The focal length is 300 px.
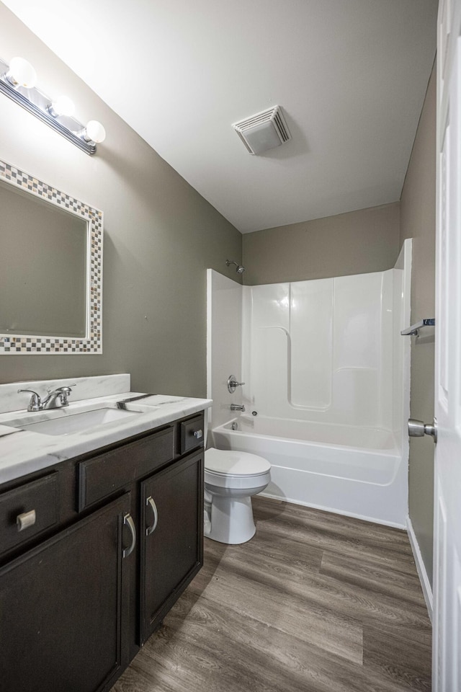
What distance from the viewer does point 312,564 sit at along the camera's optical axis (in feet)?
5.29

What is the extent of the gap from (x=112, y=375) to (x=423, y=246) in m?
1.80

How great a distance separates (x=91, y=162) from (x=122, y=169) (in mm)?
219

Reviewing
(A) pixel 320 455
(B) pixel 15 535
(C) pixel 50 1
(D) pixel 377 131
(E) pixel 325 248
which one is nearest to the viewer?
(B) pixel 15 535

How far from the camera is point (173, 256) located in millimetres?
2092

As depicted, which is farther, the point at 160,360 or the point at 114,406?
the point at 160,360

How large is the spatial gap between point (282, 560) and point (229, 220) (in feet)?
9.15

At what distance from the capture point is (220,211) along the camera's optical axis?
9.09ft

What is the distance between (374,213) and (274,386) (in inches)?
74.7

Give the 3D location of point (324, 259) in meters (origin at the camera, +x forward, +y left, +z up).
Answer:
(2.94, -0.93, 0.86)

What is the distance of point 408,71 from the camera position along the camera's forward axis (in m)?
1.40

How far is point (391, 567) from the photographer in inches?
62.7

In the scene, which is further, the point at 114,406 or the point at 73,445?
the point at 114,406

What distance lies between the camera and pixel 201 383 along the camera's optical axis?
2434 millimetres

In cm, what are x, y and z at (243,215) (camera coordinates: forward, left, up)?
(286, -12, 126)

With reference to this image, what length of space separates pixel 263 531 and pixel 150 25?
2637 millimetres

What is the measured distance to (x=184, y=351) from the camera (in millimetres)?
2191

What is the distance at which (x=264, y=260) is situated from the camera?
321 cm

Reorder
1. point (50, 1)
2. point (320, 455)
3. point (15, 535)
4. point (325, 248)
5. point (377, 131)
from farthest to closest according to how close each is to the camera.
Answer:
1. point (325, 248)
2. point (320, 455)
3. point (377, 131)
4. point (50, 1)
5. point (15, 535)

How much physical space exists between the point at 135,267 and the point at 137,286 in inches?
4.5

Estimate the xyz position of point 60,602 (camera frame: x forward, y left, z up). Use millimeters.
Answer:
(773, 441, -666)

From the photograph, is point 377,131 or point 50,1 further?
point 377,131

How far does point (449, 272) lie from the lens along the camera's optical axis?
0.57m
